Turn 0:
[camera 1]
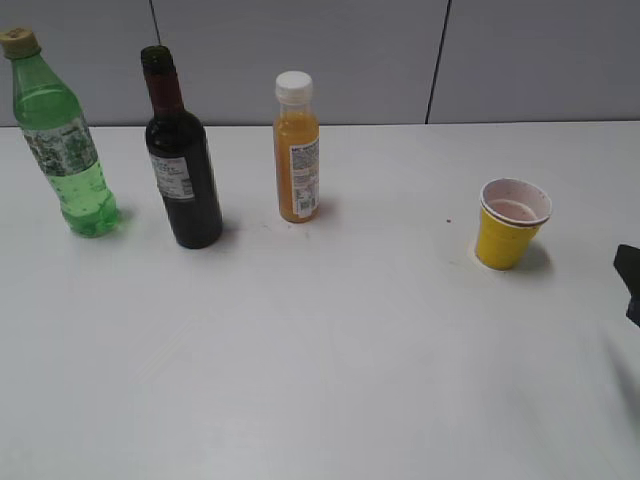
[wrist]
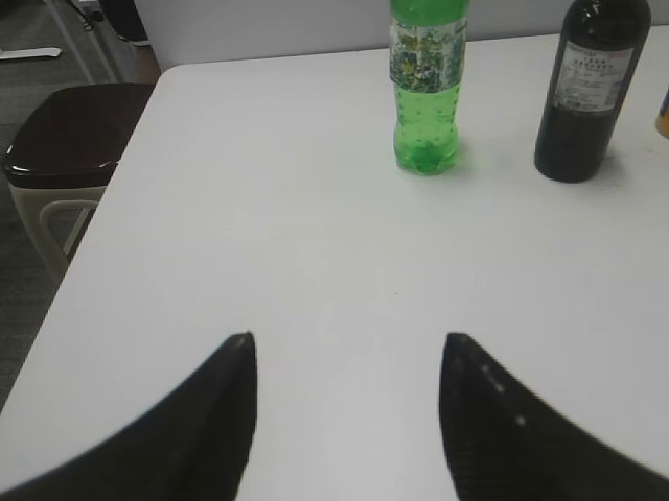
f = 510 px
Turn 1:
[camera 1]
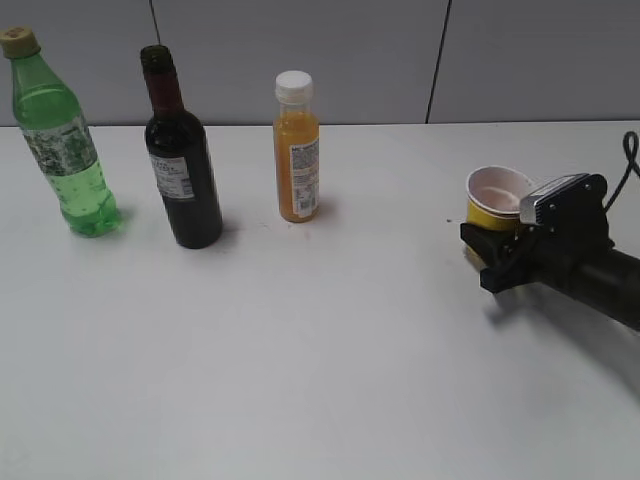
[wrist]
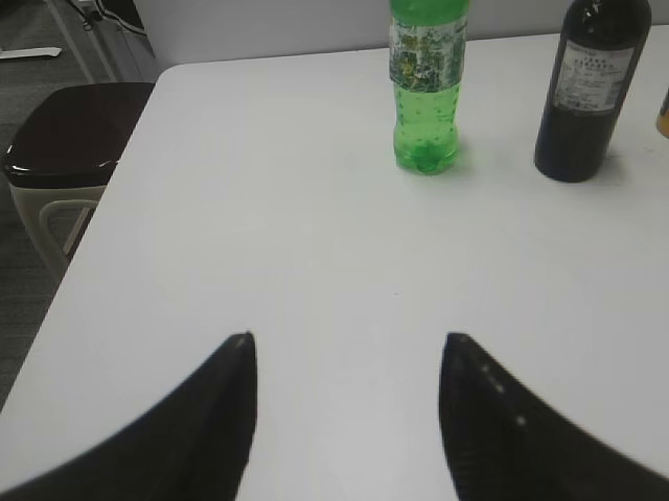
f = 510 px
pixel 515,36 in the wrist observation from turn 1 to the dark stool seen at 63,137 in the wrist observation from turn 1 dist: 0.638 meters
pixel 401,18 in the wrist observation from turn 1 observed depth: 0.358 meters
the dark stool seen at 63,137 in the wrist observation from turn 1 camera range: 0.763 meters
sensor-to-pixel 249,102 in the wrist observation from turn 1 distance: 0.546 meters
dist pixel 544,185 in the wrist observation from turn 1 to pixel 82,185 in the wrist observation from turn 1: 0.602 meters
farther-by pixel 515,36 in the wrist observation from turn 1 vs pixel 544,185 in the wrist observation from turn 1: 0.161 meters
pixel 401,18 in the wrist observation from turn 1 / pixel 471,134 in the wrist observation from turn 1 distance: 0.157 meters
